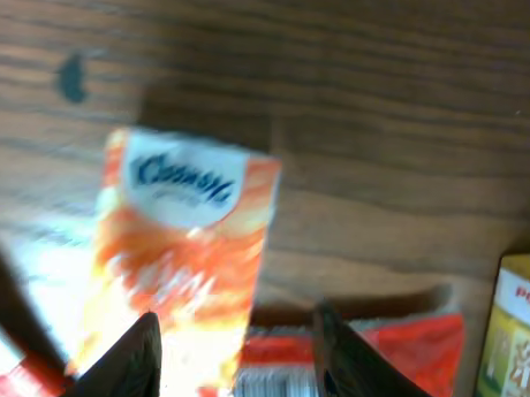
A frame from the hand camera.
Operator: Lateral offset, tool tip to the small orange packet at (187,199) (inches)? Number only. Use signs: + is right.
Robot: -0.5
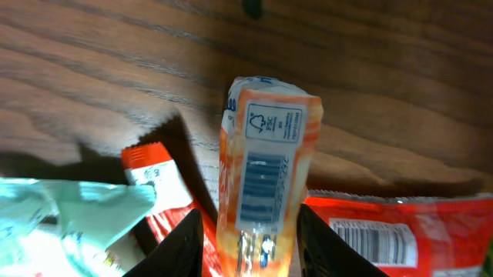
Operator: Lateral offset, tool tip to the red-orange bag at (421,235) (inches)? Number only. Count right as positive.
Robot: +3.6
